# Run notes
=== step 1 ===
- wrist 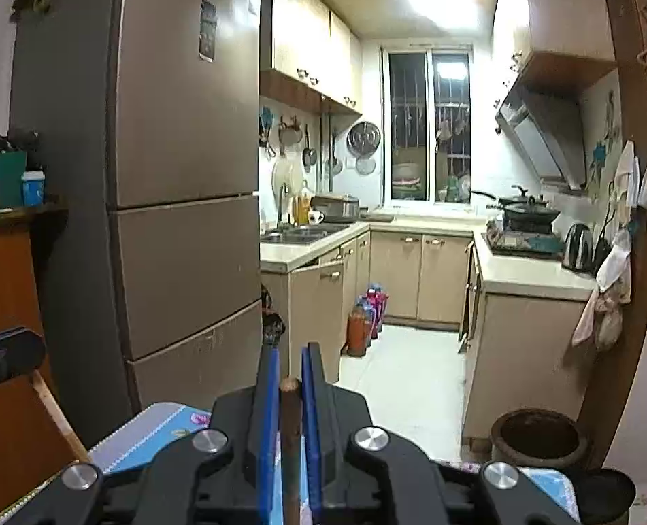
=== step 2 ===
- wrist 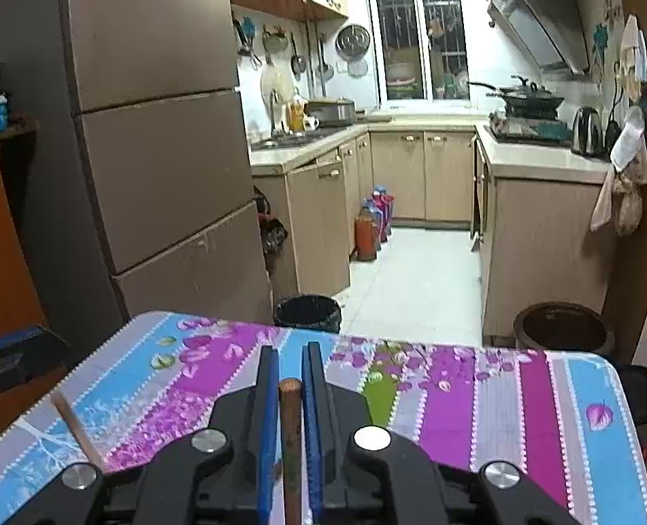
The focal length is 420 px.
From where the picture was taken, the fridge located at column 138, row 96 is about 0.78 m away.
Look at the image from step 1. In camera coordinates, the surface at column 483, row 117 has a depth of 3.10 m.
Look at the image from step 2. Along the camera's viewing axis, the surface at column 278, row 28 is 2.58 m out.
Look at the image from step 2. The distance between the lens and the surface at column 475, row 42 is 2.79 m.
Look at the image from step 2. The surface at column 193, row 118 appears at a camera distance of 0.96 m.
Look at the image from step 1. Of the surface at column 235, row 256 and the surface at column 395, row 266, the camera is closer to the surface at column 235, row 256.
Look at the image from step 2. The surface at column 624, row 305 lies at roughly 1.21 m from the camera.
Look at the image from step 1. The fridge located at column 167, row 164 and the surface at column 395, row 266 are 2.36 m apart.
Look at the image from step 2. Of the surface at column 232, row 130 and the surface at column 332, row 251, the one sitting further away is the surface at column 332, row 251.
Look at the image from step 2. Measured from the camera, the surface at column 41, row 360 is 0.14 m away.
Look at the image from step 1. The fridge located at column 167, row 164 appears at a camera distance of 0.90 m.
